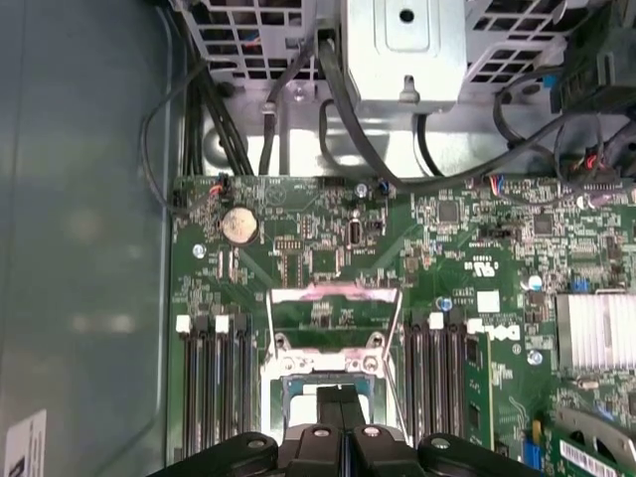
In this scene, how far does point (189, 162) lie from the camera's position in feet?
0.809

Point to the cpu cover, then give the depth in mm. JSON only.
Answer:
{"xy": [335, 294], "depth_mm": 228}

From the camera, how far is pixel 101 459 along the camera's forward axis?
6.03 inches

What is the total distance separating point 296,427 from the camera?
0.386ft

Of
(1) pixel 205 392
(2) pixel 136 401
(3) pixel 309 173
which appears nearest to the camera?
(2) pixel 136 401

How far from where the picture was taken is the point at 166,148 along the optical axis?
0.742ft

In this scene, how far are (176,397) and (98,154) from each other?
0.451 ft

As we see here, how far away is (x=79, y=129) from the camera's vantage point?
0.140 m

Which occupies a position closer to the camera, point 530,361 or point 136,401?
point 136,401

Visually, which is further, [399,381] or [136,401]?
[399,381]

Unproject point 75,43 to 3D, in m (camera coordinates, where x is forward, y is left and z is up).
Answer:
(0.140, 0.086, 0.071)

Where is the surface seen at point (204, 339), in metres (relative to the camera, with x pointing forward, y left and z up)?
(0.212, 0.060, -0.052)

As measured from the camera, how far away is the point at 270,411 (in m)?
0.219

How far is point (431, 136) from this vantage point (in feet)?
0.825

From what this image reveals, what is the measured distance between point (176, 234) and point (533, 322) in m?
0.214

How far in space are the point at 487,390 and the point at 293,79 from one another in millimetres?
208

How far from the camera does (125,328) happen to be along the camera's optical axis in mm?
176

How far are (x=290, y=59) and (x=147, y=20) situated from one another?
7.6 centimetres
